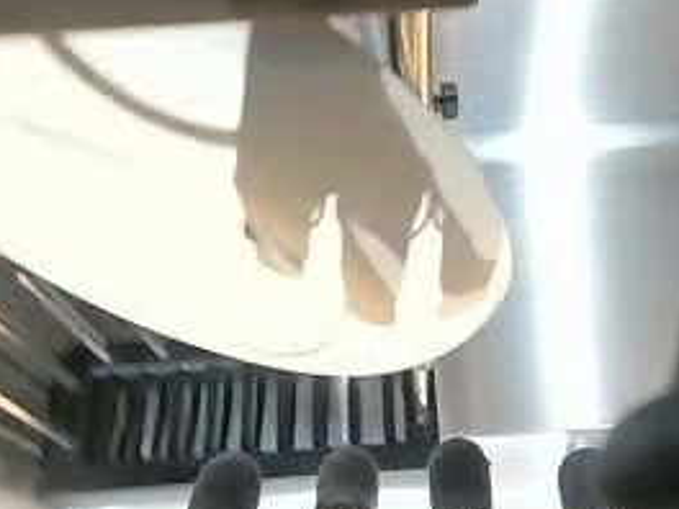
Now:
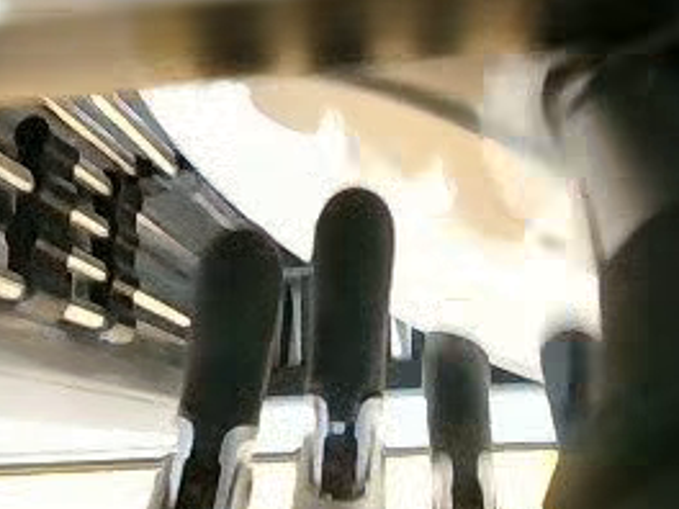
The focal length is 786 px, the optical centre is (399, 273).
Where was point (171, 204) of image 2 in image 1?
out of view
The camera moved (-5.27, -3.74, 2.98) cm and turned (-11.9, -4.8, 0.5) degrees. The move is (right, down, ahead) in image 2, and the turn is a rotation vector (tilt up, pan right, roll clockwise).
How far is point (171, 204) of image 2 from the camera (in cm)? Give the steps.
In image 1: out of view, so can't triangulate
Depth ≈ 32.2 cm
